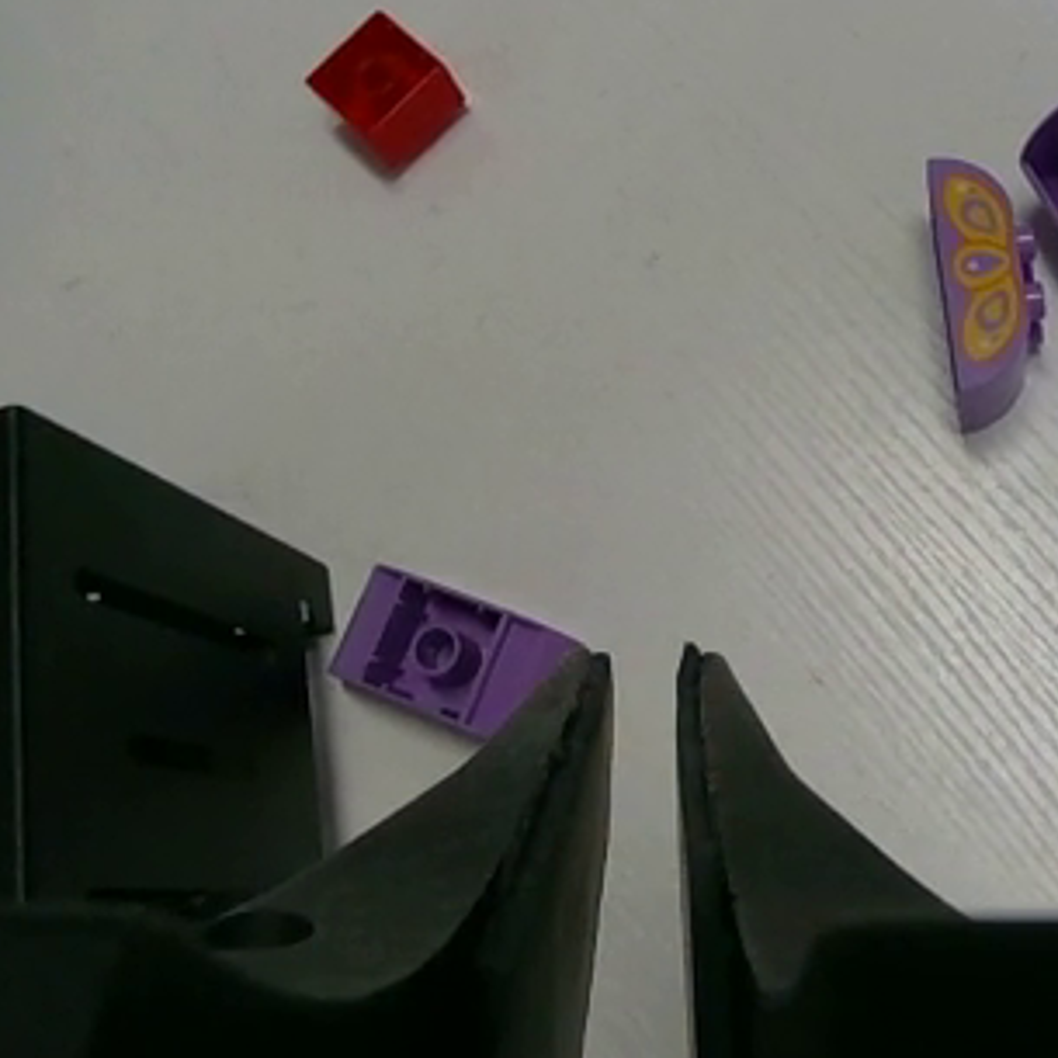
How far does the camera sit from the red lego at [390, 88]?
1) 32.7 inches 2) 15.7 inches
2

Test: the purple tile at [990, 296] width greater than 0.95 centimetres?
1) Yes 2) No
1

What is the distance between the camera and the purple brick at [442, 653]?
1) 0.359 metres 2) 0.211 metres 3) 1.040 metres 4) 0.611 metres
1

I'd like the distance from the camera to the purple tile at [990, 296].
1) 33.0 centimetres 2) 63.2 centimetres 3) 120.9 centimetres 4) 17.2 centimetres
1

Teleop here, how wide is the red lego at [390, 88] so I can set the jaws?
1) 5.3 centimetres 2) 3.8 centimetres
2

